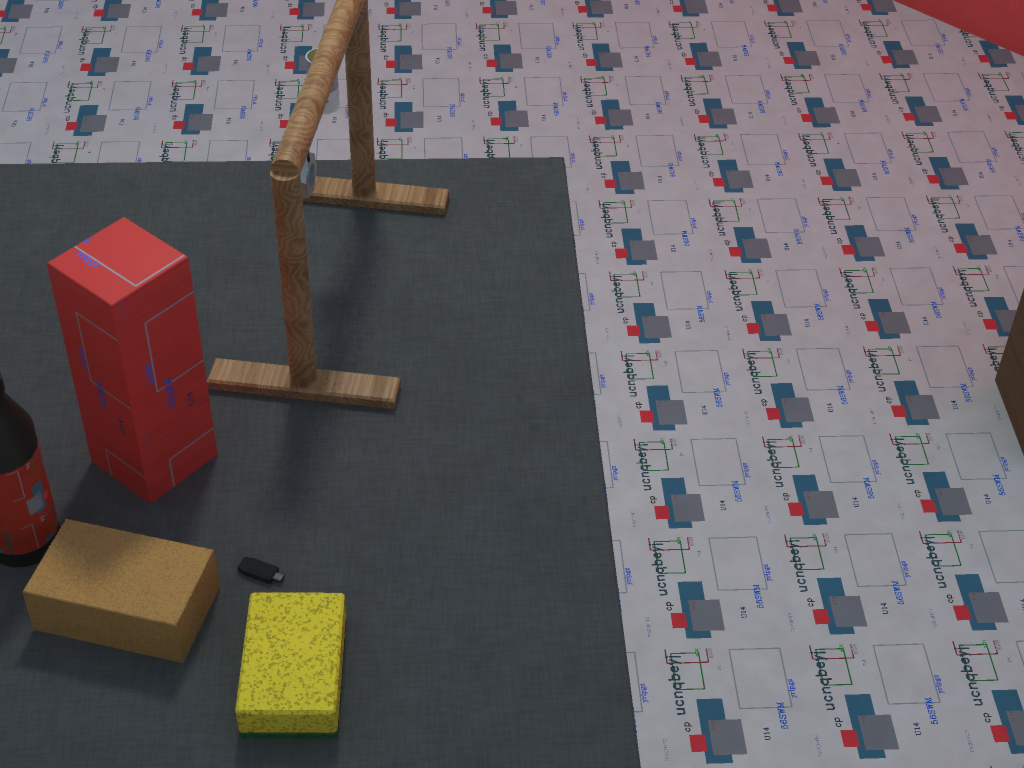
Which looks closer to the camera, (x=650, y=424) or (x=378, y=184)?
(x=378, y=184)

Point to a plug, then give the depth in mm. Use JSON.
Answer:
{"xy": [260, 570], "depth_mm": 1237}

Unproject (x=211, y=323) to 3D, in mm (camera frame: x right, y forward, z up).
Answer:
(-265, 1444, 53)

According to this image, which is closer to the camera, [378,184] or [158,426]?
[158,426]

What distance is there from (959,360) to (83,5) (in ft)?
6.51

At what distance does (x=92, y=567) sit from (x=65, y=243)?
1.440 ft

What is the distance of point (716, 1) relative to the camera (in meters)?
3.58

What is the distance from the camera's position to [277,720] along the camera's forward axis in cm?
112.1

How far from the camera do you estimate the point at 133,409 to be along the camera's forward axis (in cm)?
121.7

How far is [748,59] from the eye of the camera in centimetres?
341.4

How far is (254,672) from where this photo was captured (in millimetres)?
1138

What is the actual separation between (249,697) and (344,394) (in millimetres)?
322

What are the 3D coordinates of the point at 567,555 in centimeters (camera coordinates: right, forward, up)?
(4.3, 126.2, -13.2)

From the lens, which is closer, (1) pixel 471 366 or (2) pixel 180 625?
(2) pixel 180 625

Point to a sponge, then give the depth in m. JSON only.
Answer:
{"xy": [292, 666], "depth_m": 1.142}

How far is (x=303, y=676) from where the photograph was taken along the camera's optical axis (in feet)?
3.73

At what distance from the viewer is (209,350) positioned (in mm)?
1419

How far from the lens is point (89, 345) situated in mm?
1204

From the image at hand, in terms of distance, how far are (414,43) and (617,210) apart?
68.3cm
